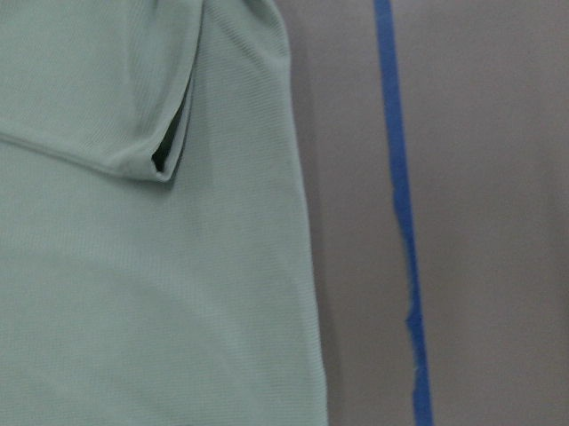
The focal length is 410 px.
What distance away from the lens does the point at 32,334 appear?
0.836ft

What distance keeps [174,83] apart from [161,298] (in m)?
0.131

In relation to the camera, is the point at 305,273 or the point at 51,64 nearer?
the point at 305,273

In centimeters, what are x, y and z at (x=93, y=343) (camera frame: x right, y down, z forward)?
(-11.7, 8.0, 25.1)

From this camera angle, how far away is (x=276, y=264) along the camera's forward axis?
0.786 feet

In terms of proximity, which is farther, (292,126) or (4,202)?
(4,202)

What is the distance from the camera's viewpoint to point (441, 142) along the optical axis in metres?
0.234

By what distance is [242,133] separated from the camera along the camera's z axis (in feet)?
0.805

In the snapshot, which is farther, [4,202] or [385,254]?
[4,202]

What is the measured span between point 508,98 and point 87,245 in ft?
0.861

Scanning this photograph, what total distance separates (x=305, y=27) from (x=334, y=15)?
0.018 metres

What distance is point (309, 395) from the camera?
23.2cm

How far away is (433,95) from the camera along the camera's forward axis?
0.773 feet

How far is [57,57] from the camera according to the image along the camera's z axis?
0.262 m

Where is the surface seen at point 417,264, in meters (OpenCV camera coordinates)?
(0.074, 0.030, 0.232)

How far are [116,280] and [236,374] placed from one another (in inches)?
3.63

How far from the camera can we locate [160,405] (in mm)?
244

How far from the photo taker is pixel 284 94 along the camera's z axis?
0.791ft

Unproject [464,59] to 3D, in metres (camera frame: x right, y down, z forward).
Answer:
(0.102, -0.087, 0.235)

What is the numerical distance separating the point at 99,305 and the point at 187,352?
6.2 cm

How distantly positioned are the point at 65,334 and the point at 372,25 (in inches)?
10.35
